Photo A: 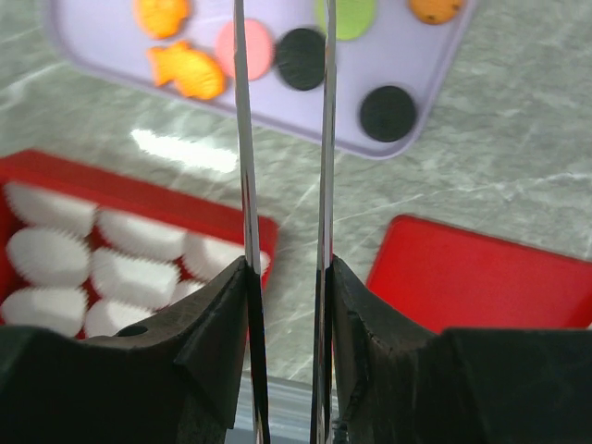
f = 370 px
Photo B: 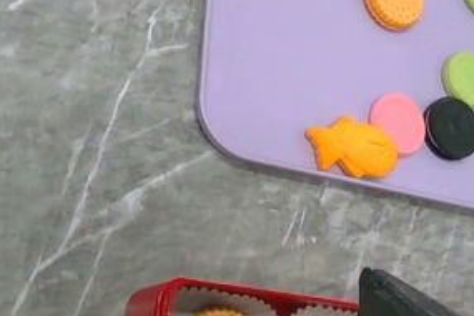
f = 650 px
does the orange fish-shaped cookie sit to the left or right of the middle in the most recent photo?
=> right
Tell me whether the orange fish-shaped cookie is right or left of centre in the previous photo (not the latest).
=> left
